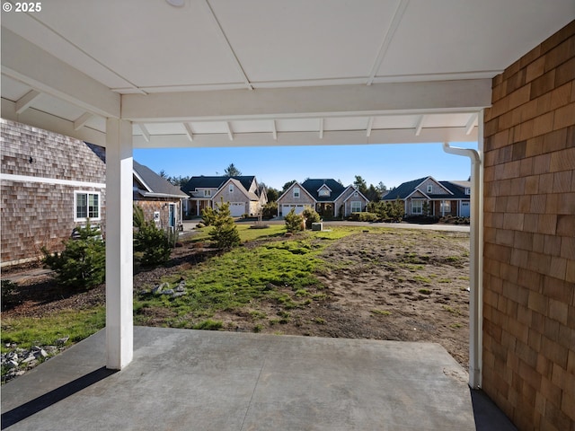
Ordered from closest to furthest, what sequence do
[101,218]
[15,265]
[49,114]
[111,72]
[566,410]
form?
[566,410] → [111,72] → [49,114] → [15,265] → [101,218]

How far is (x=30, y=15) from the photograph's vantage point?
52.8 inches

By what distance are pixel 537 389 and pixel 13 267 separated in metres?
5.79

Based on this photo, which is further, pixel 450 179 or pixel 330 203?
pixel 330 203

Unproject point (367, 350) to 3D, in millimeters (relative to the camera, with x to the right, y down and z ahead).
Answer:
(874, 1469, 2814)

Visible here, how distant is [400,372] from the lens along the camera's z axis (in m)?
2.44

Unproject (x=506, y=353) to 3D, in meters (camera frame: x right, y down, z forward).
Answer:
(1.58, 1.00, 1.87)

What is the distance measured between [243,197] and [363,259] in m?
2.73

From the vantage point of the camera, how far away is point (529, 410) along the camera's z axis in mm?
1644

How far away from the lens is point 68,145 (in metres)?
4.55

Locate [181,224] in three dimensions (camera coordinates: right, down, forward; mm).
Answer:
(-2248, 199, 5469)

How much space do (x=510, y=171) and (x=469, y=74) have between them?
2.65 ft

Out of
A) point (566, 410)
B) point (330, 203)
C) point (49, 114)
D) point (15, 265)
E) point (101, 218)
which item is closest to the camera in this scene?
point (566, 410)

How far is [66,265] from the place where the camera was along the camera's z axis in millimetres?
4047

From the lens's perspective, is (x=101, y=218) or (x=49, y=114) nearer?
(x=49, y=114)

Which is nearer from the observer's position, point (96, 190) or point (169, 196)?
point (96, 190)

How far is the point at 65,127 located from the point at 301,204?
154 inches

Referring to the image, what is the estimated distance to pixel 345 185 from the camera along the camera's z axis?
5234mm

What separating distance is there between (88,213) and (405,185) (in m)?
5.71

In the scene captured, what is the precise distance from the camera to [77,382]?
224cm

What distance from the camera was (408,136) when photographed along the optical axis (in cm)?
300

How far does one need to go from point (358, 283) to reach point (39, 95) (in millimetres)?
4591

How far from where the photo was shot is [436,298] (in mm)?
4199
